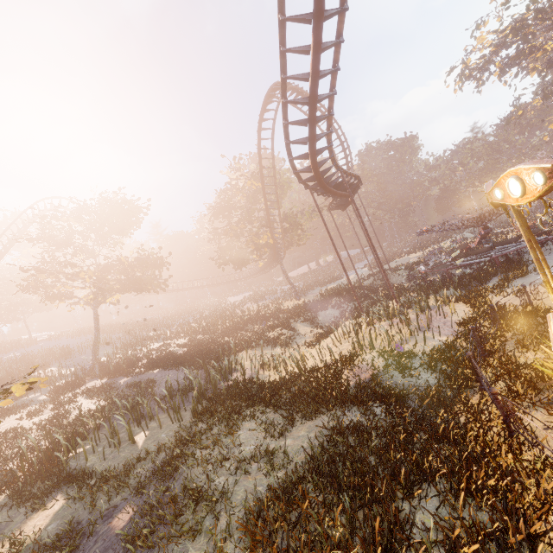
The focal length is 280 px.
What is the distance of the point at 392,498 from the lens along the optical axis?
197 inches

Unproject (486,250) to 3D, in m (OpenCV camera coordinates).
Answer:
(15.94, -2.00, 21.03)

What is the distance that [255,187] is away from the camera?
34.0 metres

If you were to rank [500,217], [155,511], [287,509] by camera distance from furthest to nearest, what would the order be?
[500,217]
[155,511]
[287,509]

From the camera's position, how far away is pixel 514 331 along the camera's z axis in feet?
33.0

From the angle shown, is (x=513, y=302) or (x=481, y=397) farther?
(x=513, y=302)

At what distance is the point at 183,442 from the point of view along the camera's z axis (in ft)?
28.2

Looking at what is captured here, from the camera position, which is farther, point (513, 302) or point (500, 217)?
point (500, 217)

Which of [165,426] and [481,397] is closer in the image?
[481,397]

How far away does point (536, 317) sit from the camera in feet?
33.5

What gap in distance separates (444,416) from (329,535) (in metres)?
4.88

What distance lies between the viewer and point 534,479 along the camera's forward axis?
468cm

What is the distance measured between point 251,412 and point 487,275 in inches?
662

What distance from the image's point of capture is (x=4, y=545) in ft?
21.8

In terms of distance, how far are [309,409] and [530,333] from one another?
7986 millimetres

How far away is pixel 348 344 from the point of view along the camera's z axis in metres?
14.3

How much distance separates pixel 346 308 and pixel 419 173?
202 feet

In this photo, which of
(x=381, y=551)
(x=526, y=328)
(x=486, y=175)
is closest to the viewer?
(x=381, y=551)

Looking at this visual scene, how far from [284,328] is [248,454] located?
50.6 ft

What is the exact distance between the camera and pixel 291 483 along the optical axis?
5.59m

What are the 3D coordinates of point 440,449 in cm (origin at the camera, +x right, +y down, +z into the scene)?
(383, 406, 647)

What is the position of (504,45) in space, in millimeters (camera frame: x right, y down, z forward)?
(28409, -28840, 34500)

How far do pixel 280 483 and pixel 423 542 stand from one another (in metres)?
3.08
